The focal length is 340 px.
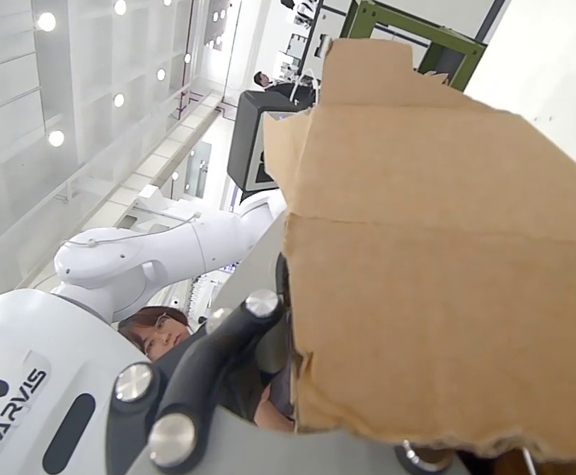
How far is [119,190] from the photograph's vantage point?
641.8 centimetres

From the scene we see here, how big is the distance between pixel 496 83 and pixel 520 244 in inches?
19.39

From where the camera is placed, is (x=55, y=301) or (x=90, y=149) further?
(x=90, y=149)

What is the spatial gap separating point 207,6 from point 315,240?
8.682m

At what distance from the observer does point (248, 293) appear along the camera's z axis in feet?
0.316

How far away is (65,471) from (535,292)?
397 mm

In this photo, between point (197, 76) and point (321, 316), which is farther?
point (197, 76)

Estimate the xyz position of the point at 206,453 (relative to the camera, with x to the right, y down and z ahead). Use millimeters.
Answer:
(-14, 37, 61)

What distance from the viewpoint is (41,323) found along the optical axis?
1.210 ft

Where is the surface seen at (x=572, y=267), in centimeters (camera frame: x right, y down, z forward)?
(5.8, 0.7, 6.3)

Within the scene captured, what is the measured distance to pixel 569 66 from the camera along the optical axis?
30.7 cm

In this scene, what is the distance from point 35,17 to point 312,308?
6288 mm

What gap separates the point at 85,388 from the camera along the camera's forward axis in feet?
1.140

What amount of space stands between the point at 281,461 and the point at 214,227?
1.720 feet

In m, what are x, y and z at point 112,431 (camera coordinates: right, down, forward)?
(-0.035, 0.039, 0.070)

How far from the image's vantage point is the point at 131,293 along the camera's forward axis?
21.31 inches

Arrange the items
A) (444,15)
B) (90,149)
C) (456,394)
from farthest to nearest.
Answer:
(90,149)
(444,15)
(456,394)

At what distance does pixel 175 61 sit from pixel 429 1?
733.2 cm

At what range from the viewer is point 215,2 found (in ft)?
22.512

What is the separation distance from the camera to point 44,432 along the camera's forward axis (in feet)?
0.989

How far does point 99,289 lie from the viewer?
0.498m

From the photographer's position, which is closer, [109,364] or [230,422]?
[230,422]

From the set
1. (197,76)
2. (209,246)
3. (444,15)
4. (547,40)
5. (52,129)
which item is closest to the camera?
(547,40)
